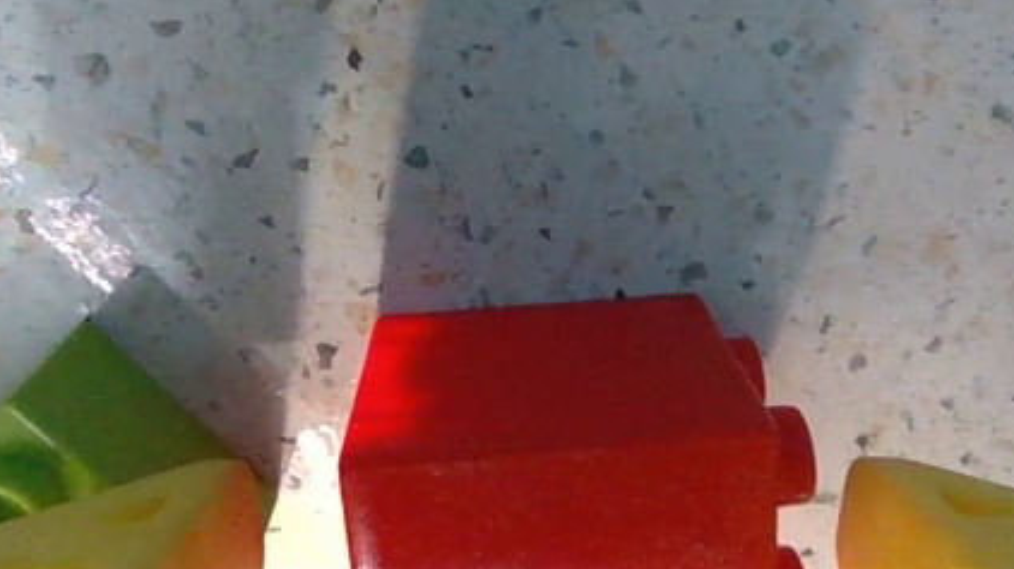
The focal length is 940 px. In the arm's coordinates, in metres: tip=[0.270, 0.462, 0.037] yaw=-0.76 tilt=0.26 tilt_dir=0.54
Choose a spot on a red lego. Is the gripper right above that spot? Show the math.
Red lego: at (568, 522)
Where the gripper would land: (548, 507)
Offset right in the picture: about 0.001 m
Offset up in the picture: about 0.005 m
Picture right, in the arm's axes = (cos(yaw), sin(yaw)) = (cos(-0.76), sin(-0.76)) = (0.725, -0.689)
Picture up, in the arm's axes = (-sin(yaw), cos(yaw)) = (0.689, 0.725)
Move = offset right * picture right + offset up * picture up = 0.001 * (0.725, -0.689) + 0.005 * (0.689, 0.725) = (0.004, 0.003) m
Target = tip + move = (0.270, 0.462) + (0.004, 0.003) = (0.274, 0.465) m
Distance to move = sqrt(0.004^2 + 0.003^2) = 0.005 m
Lined up (within 0.02 m)? 0.005 < 0.02, so yes
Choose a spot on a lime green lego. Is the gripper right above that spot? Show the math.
Lime green lego: at (15, 450)
Where the gripper would land: (548, 507)
Offset right in the picture: about -0.052 m
Offset up in the picture: about 0.007 m
Picture right, in the arm's axes = (cos(yaw), sin(yaw)) = (cos(-0.76), sin(-0.76)) = (0.725, -0.689)
Picture up, in the arm's axes = (-sin(yaw), cos(yaw)) = (0.689, 0.725)
Move = offset right * picture right + offset up * picture up = -0.052 * (0.725, -0.689) + 0.007 * (0.689, 0.725) = (-0.033, 0.041) m
Target = tip + move = (0.270, 0.462) + (-0.033, 0.041) = (0.237, 0.503) m
Distance to move = sqrt((-0.033)^2 + 0.041^2) = 0.053 m
Lined up (within 0.02 m)? 0.053 >= 0.02, so no
